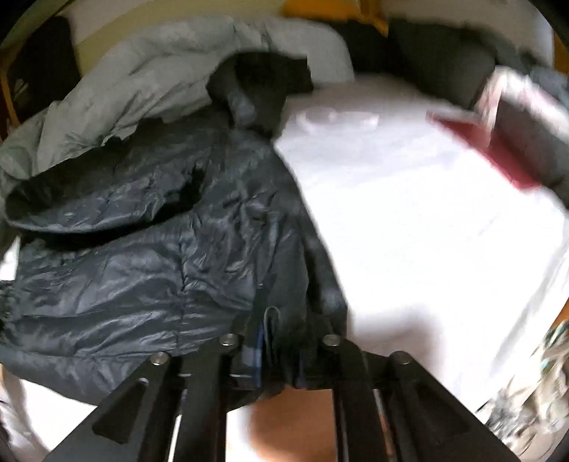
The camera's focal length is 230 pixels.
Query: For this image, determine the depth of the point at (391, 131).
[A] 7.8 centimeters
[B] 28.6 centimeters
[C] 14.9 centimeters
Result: B
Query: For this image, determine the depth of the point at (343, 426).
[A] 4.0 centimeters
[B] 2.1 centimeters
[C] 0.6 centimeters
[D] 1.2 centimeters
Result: A
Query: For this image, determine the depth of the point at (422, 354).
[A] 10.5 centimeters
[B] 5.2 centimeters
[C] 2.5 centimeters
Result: A
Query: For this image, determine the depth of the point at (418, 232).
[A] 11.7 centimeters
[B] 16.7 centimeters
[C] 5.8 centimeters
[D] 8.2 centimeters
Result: B
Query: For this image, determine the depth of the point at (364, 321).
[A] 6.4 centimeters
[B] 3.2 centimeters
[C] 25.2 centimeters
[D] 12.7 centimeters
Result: D
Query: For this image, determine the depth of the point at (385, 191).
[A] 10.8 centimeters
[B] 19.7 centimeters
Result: B
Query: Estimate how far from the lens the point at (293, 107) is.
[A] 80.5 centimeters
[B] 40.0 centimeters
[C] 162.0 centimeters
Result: B
